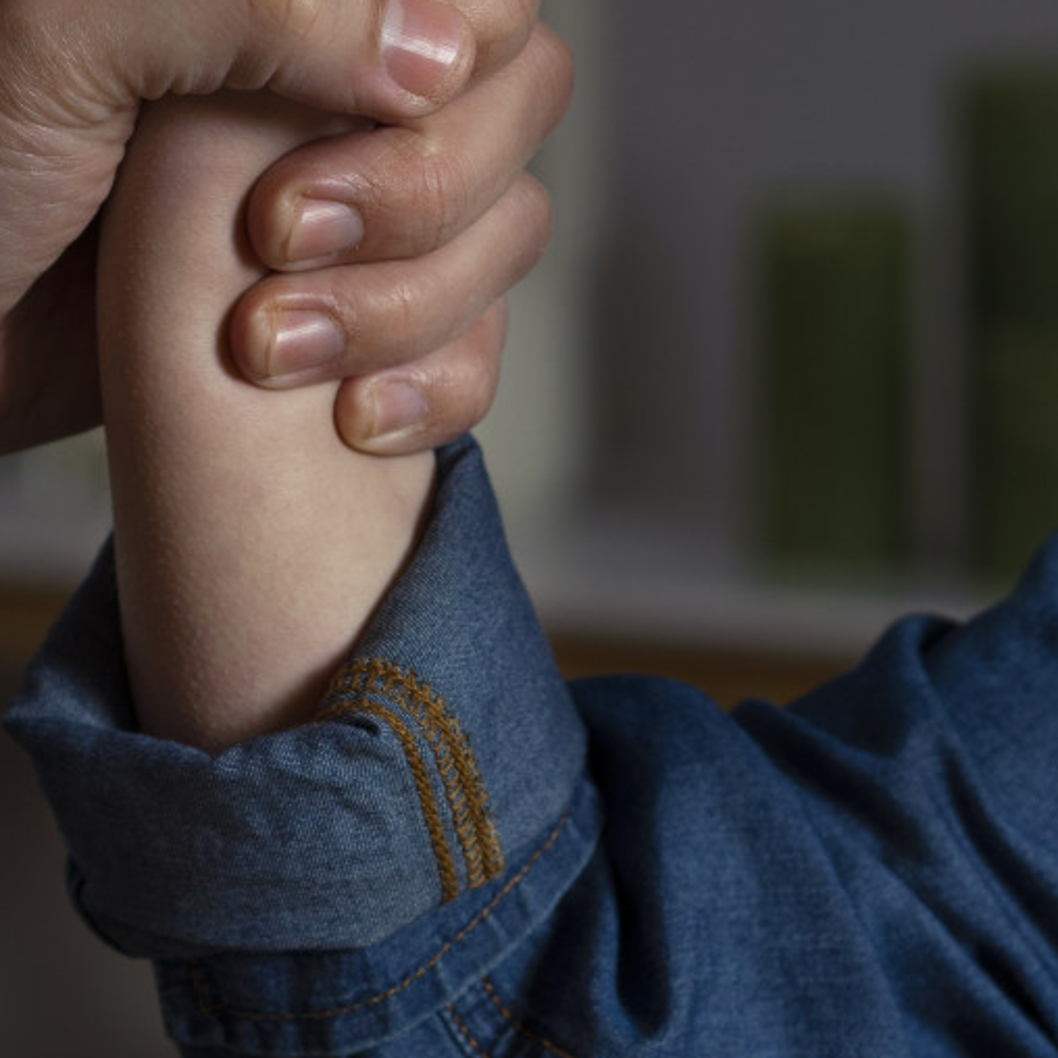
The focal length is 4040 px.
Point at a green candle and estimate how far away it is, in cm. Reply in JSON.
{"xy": [836, 380], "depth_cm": 148.3}
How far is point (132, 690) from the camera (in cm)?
85.9
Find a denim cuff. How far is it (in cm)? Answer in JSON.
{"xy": [328, 788], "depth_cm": 80.8}
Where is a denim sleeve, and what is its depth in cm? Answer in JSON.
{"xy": [682, 915], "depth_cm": 84.6}
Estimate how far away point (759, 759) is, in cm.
87.2
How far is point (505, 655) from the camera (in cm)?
84.4
